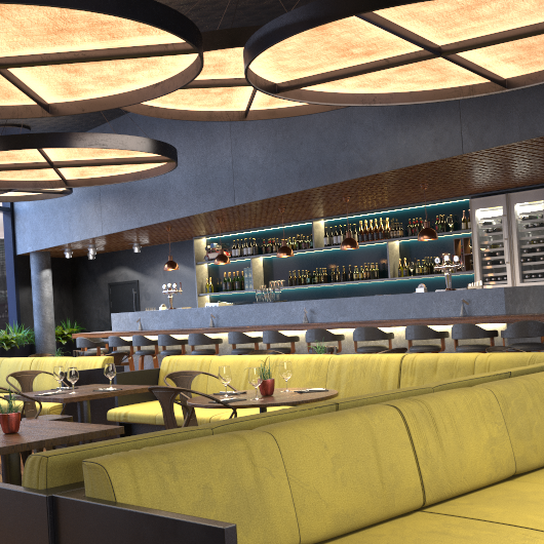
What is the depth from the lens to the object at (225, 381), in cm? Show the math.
Opposite edges: (224, 365), (225, 396)
True span across the line of sight ≈ 21.1 cm
Span in pixels = √((225 − 224)² + (396 − 365)²) = 31 px
Focal length ≈ 910 px
Depth = focal length × true span / span in pixels = 910 × 21.1 / 31 = 619.4 cm
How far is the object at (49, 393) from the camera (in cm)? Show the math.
Opposite edges: (35, 394), (64, 390)
True span across the line of sight ≈ 23.2 cm
Span in pixels = √((64 − 35)² + (394 − 390)²) = 29 px
Depth = focal length × true span / span in pixels = 910 × 23.2 / 29 = 728.0 cm
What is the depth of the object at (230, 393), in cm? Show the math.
Opposite edges: (213, 394), (246, 394)
True span across the line of sight ≈ 23.4 cm
Span in pixels = 246 − 213 = 33 px
Depth = focal length × true span / span in pixels = 910 × 23.4 / 33 = 645.3 cm
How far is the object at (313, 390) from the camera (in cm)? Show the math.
Opposite edges: (295, 391), (328, 389)
True span across the line of sight ≈ 22.0 cm
Span in pixels = √((328 − 295)² + (391 − 389)²) = 33 px
Depth = focal length × true span / span in pixels = 910 × 22.0 / 33 = 606.7 cm
